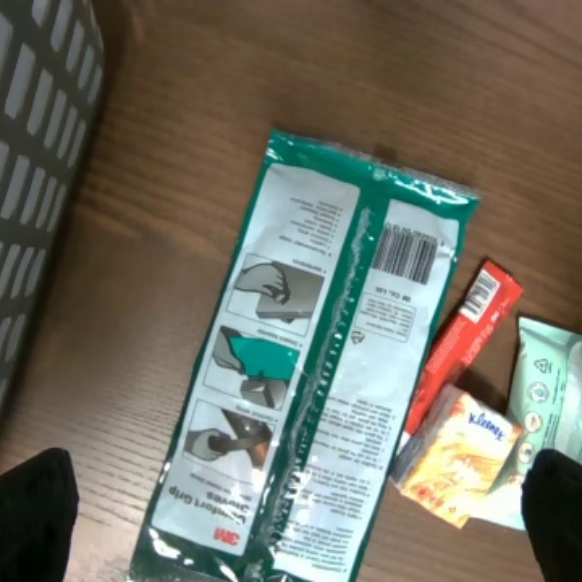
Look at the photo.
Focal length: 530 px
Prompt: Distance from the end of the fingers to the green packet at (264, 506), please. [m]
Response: 0.245

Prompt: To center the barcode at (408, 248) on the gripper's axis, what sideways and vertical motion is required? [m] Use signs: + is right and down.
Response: [0.069, 0.048]

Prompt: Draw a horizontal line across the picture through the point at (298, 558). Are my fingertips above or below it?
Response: above

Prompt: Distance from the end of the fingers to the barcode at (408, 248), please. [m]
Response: 0.251

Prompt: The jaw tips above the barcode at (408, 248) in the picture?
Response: no

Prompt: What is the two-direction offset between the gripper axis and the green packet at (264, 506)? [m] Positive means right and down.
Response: [-0.020, 0.186]

